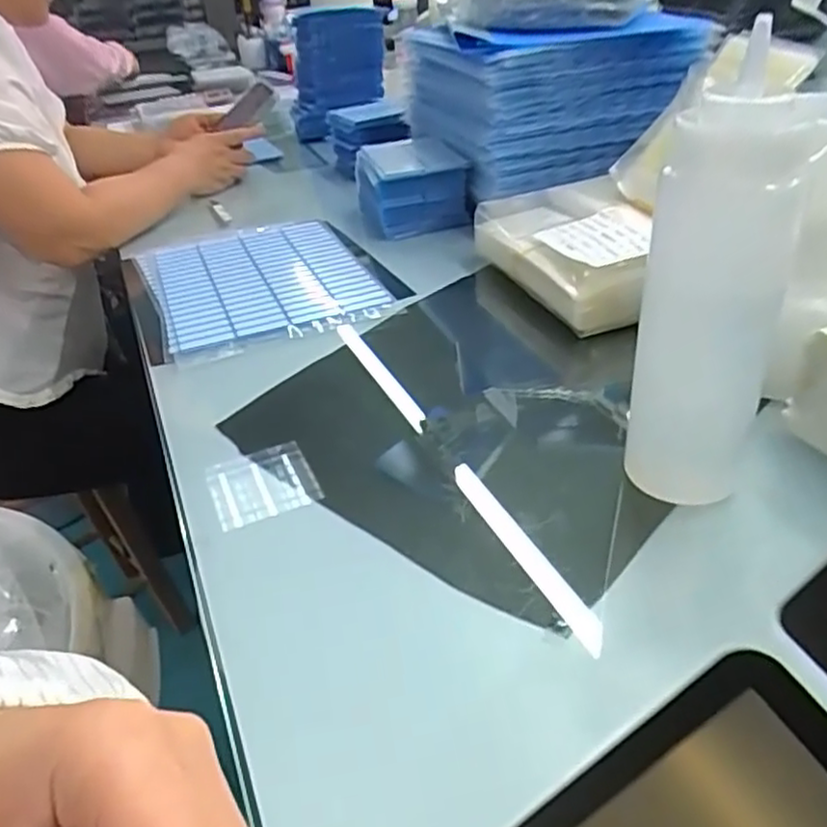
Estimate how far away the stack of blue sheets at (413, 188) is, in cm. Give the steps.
Opposite edges: (357, 188), (466, 188)
True size ~ 12.8 cm
Size in pixels = 466 - 357 = 109 px
Focal length ~ 680 px
Depth = focal length * true size / size in pixels = 680 * 12.8 / 109 = 79.9 cm
